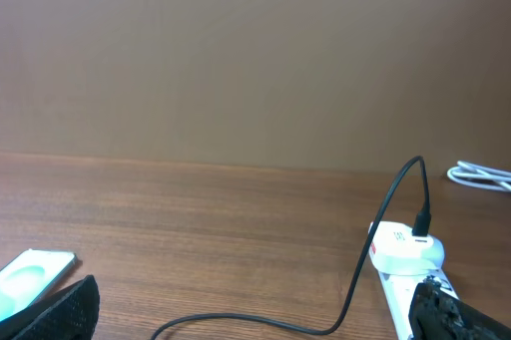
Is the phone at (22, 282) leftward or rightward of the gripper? left
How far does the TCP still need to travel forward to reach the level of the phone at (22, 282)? about 18.7 cm
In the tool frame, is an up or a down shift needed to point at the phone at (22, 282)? down
